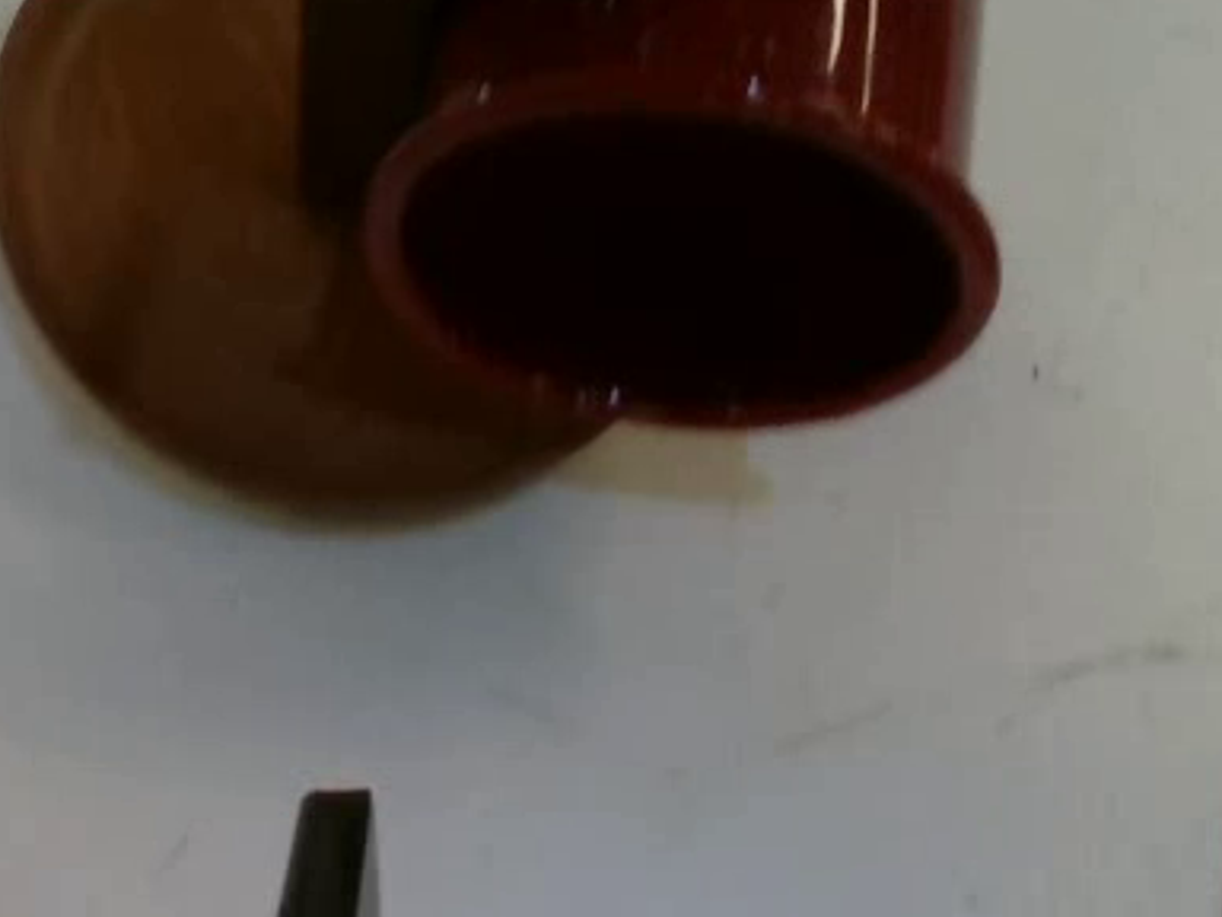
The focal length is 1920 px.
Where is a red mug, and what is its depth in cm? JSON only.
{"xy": [673, 202], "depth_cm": 36.5}
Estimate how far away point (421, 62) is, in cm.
33.3
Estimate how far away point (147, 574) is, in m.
0.380
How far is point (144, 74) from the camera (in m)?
0.409
